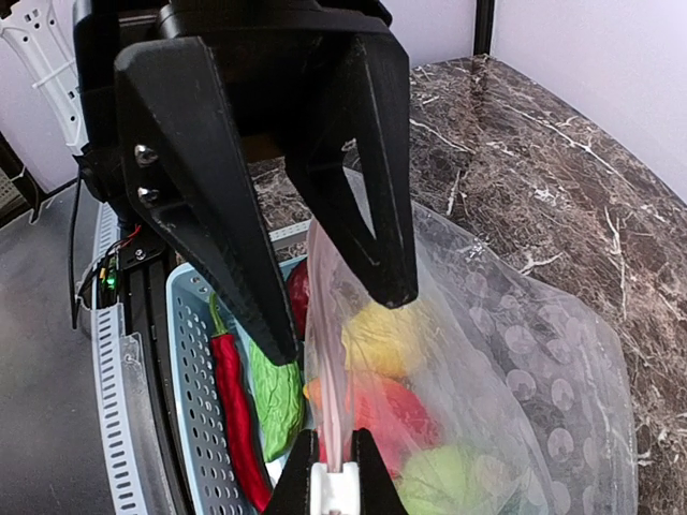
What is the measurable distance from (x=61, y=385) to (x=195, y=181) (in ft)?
1.405

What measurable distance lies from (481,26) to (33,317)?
100.8cm

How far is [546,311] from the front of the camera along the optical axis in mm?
329

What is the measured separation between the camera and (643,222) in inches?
14.71

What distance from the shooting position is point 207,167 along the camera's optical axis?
0.069m

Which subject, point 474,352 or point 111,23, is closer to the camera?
point 111,23

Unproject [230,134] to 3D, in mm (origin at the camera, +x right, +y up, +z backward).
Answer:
(-21, 26, -71)

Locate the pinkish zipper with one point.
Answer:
(327, 354)

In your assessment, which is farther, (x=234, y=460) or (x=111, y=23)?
(x=234, y=460)

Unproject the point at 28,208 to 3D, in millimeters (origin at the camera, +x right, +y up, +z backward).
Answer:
(-613, 100, -558)

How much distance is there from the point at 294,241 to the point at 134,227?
273mm

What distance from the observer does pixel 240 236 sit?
75 millimetres

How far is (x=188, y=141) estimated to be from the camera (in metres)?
0.067

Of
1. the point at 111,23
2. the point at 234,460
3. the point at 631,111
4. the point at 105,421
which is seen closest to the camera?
the point at 111,23

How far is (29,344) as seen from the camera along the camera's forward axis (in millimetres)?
371

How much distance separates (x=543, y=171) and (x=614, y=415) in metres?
0.333

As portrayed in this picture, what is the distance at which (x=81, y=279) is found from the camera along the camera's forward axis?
42.7cm

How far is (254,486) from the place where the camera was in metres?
0.249
